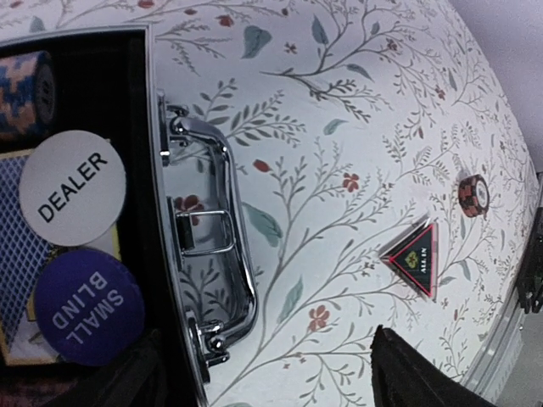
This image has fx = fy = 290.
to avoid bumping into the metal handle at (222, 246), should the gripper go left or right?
Right.

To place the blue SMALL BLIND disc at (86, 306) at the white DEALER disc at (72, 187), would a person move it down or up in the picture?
Up.

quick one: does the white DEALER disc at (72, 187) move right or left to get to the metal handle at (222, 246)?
Right.

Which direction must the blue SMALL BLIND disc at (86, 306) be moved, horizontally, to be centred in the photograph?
Right.

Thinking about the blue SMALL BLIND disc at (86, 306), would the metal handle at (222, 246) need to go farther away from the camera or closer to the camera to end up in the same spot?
Closer.

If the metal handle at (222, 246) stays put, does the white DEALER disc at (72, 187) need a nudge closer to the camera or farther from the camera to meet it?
Farther.

